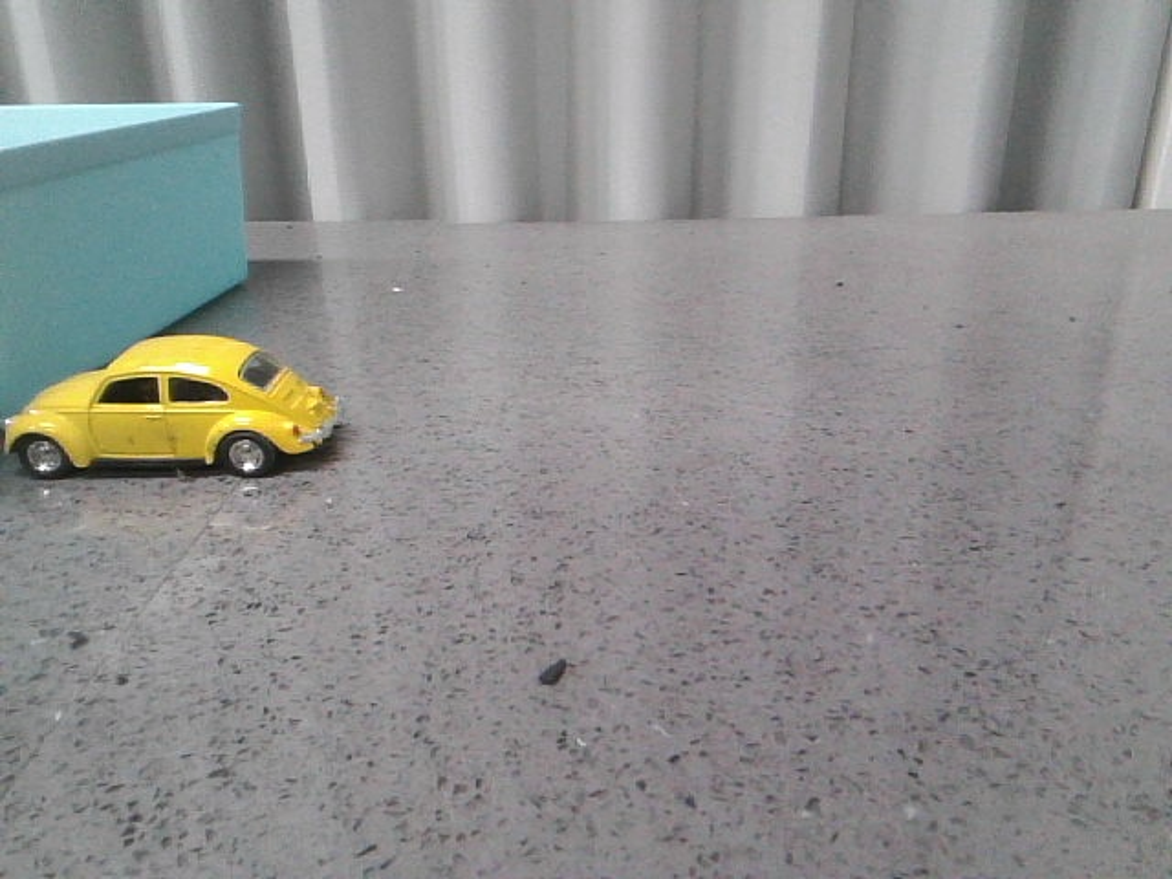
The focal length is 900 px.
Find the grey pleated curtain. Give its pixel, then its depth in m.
(352, 108), 0.708 m
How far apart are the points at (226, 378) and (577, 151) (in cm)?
54.5
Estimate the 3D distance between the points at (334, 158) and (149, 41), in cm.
21.7
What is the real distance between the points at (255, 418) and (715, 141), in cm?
57.8
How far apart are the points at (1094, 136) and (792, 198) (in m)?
0.24
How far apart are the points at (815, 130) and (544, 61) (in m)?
0.23
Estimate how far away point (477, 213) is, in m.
0.72
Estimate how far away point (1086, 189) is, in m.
0.71
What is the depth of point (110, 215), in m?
0.40
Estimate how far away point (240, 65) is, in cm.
72.8
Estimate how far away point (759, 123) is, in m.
0.71
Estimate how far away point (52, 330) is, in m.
0.37
